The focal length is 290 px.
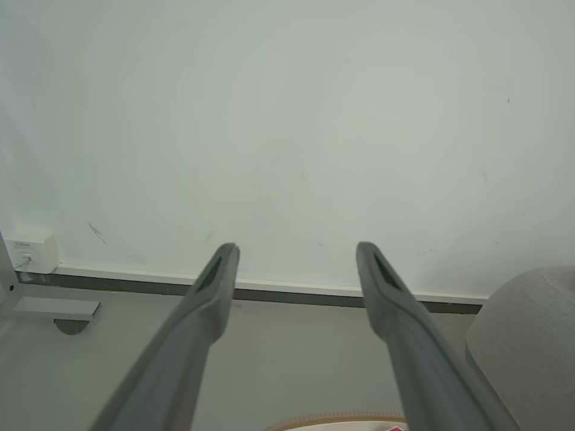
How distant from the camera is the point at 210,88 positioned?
56.7cm

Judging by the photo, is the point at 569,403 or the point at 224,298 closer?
the point at 224,298

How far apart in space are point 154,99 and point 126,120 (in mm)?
74

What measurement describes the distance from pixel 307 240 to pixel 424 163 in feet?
1.06

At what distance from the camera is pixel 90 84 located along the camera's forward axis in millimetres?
551

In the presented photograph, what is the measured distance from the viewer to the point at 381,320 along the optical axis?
0.08 metres

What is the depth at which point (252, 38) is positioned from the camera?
0.53 meters

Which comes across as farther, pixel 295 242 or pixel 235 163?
pixel 295 242

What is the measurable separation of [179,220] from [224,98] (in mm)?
293

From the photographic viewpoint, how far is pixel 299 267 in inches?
30.00

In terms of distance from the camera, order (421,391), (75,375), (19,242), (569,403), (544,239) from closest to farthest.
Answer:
(421,391), (569,403), (75,375), (19,242), (544,239)

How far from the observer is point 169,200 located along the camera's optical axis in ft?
2.17

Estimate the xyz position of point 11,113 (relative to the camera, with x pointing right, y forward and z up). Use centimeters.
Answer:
(-54.3, 56.2, 20.2)

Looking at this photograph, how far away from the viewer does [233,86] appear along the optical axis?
567 mm

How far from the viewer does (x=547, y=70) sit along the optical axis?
1.891 feet

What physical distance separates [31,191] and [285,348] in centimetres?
67.3

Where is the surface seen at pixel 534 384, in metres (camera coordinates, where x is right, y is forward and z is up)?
(0.411, 0.448, -0.280)

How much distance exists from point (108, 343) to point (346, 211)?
613mm

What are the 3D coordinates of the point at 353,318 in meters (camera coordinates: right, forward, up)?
(0.186, 0.797, -0.288)

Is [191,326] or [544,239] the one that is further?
[544,239]

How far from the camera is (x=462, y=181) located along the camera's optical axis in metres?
0.68

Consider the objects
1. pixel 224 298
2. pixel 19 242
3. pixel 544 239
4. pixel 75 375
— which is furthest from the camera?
pixel 544 239

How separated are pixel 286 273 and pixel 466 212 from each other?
477mm
